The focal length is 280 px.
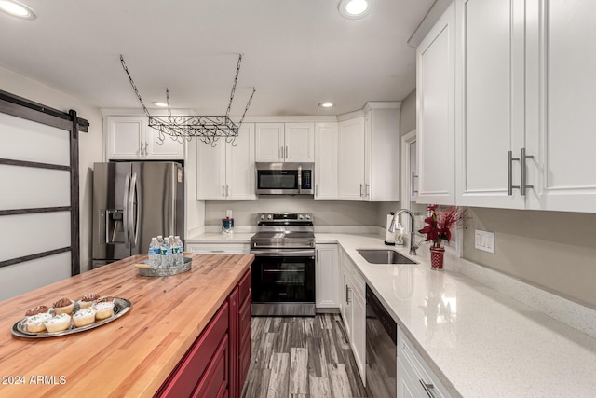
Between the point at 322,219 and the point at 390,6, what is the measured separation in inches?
109

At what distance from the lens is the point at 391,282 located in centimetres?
162

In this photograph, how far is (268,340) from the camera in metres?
2.73

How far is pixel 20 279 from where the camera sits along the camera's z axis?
7.82 ft

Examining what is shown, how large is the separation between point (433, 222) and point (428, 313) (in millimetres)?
870

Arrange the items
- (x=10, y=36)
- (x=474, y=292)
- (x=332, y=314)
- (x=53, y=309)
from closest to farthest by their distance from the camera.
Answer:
(x=53, y=309)
(x=474, y=292)
(x=10, y=36)
(x=332, y=314)

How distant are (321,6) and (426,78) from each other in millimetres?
718

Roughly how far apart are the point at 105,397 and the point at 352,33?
2043mm

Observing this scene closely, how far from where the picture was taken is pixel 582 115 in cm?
71

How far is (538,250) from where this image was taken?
1210mm

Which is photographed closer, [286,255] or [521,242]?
[521,242]

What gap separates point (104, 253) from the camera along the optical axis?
10.0 ft

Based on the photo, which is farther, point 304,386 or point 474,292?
point 304,386

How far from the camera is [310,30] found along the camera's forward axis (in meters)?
1.75

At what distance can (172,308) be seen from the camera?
1.26m

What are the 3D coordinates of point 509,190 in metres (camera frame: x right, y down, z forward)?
(0.72, -0.03, 0.95)

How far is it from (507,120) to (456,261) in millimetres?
1139

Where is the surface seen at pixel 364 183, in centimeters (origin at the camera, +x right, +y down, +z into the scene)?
(78, -19, 330)

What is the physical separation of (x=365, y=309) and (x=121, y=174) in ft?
9.23

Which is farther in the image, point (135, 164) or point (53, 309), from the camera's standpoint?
point (135, 164)

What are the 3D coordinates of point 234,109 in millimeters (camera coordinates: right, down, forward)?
(-757, -1061, 3344)

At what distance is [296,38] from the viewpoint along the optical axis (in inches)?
72.2

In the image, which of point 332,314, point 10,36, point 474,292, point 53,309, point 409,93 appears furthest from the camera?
point 332,314
